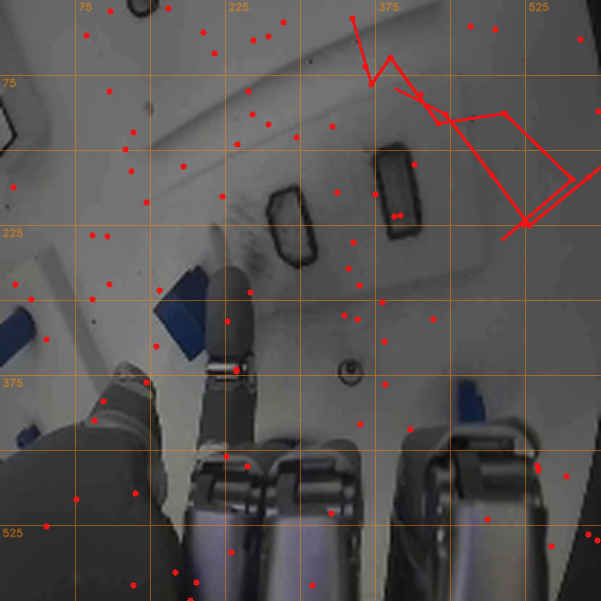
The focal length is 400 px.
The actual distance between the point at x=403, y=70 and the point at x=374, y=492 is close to 14.1 cm.
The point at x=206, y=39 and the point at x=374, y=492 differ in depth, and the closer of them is the point at x=206, y=39.
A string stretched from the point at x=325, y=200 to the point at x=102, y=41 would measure 9.4 cm.
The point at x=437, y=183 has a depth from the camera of 12.6 cm.
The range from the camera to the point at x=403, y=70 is 12.4 cm.
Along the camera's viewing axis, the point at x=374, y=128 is 12.5 cm out.
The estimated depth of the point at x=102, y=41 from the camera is 12.7 cm.
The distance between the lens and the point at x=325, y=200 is 13.5 cm.
